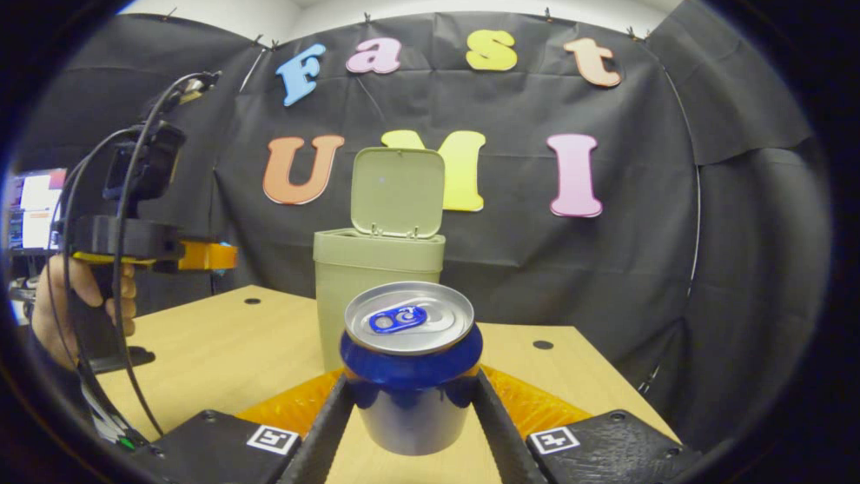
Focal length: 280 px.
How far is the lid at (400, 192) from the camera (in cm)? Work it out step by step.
Physical span: about 19.1 cm
Opposite edges: (352, 189), (443, 195)
Span in pixels = sqrt((443 - 352)^2 + (195 - 189)^2) = 91 px
Depth = focal length * physical span / span in pixels = 280 * 19.1 / 91 = 58.8 cm
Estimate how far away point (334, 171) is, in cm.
91.1
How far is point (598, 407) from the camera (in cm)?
32.4
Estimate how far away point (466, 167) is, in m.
0.838
